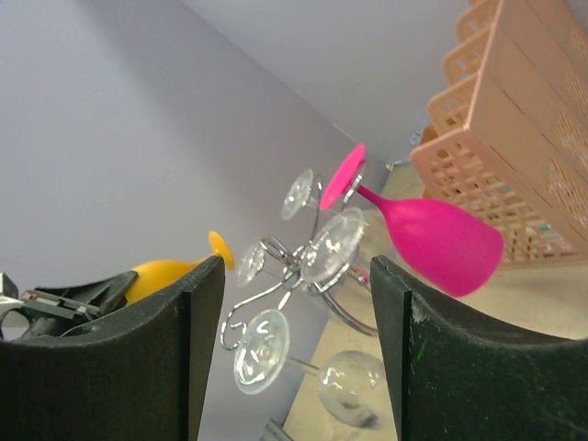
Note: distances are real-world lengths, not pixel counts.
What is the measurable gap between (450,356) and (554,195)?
0.419 m

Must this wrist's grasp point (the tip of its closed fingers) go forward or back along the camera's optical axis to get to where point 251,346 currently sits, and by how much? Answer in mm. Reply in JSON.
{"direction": "forward", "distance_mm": 160}

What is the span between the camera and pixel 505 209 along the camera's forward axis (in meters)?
0.423

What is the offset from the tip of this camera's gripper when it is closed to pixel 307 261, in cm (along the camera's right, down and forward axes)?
(0.7, 1.4, 14.8)

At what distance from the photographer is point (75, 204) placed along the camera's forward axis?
713mm

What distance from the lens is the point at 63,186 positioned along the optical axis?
706mm

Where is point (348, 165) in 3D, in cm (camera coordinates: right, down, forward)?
(4.7, -5.8, 35.3)

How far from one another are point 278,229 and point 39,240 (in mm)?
494

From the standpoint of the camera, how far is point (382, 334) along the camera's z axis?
13.0 centimetres

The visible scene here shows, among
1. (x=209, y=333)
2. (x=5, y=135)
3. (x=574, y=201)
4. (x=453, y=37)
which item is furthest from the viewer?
(x=5, y=135)

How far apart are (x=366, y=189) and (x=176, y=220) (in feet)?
1.816

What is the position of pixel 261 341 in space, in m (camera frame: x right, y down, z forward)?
(-0.032, 0.097, 0.301)

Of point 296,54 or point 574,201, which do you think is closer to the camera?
point 574,201

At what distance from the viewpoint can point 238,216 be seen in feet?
2.796

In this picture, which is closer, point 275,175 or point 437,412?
point 437,412

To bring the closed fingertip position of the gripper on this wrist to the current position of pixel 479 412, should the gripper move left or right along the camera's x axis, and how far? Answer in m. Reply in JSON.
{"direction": "right", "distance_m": 0.034}

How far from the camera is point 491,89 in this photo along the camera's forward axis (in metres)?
0.371

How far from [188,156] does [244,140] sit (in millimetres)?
141

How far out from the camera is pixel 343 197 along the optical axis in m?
0.318

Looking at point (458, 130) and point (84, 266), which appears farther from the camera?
point (84, 266)

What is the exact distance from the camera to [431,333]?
0.082 metres

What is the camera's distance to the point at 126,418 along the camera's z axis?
70mm

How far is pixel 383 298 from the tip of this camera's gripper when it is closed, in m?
0.039

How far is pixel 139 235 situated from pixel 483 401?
2.592 ft

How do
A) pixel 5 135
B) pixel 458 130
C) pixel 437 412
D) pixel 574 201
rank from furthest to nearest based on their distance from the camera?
1. pixel 5 135
2. pixel 574 201
3. pixel 458 130
4. pixel 437 412

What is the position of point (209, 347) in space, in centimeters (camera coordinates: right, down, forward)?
(-3.2, 4.3, 12.5)

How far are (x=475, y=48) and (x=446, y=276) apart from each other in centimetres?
29.0
